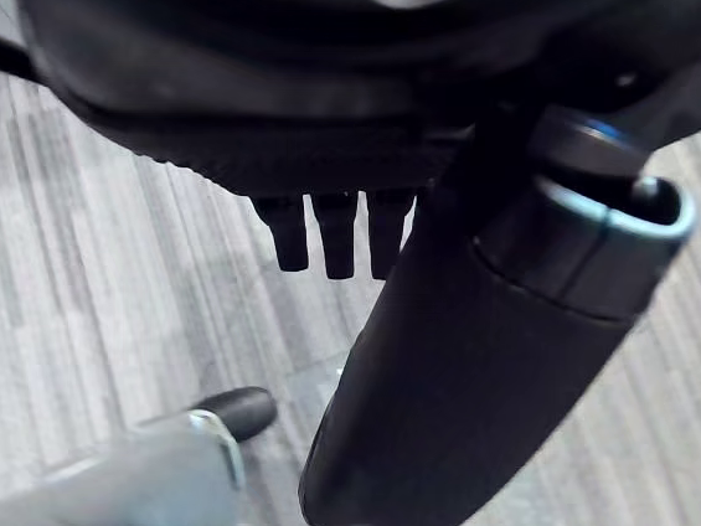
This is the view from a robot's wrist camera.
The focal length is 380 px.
Which one is closer to the lens, the spot at pixel column 160, row 200 or the spot at pixel column 419, row 211, in this image?
The spot at pixel column 419, row 211
How far are the spot at pixel column 290, row 406 and the spot at pixel column 250, row 398 from each other (inches)?
2.5 inches
From this vantage point, how far off is the spot at pixel column 174, row 397 (inches)?
21.4 inches
How far is the spot at pixel column 160, row 200 from the spot at pixel column 174, row 397 (inches)?
11.8 inches
Compute the depth of the spot at pixel column 700, row 345 in camera coordinates. In inches, please.
26.8 inches
What is the distance between the camera and the spot at pixel column 290, row 406 (inches)?
21.8 inches
What's the range from the camera to the spot at pixel column 250, row 398 (inches)?
20.7 inches
depth from camera for the spot at pixel column 668, row 309
In inches, please.
26.8 inches
